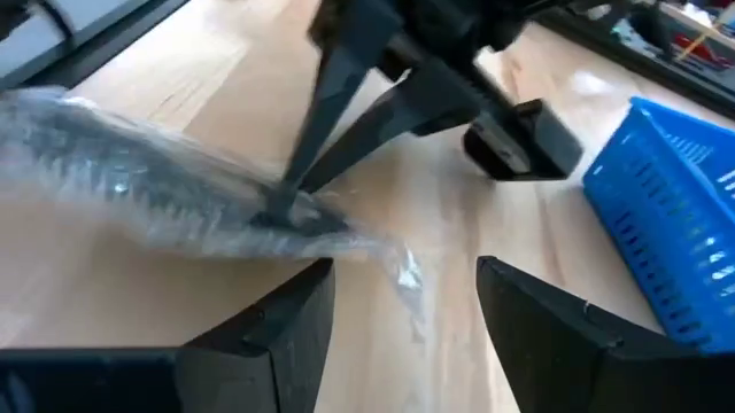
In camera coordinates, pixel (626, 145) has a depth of 20.9 cm.
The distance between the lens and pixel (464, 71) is 15.8 cm.
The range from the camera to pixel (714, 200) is 16.1 cm.
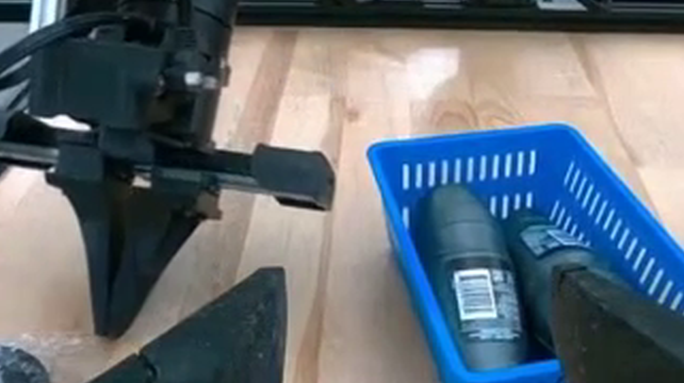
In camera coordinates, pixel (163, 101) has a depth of 29.0 cm.
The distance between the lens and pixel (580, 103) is 49.9 cm.
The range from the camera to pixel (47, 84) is 28.2 cm.
